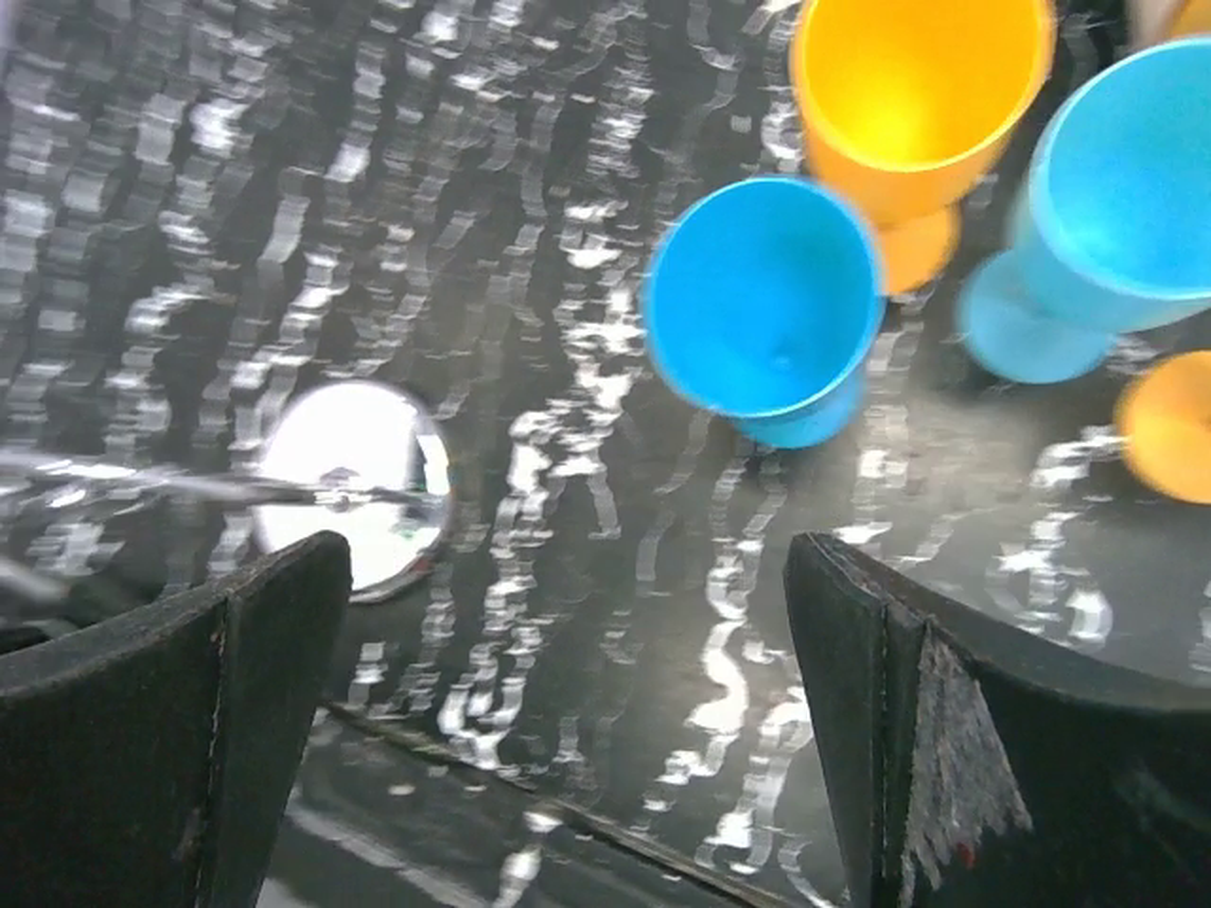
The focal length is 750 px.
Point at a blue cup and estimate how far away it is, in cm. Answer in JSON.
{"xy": [763, 294], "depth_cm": 30.7}
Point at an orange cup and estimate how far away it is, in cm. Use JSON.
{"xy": [918, 76], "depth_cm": 29.7}
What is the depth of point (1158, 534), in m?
0.358
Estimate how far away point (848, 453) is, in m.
0.402
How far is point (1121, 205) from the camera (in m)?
0.268
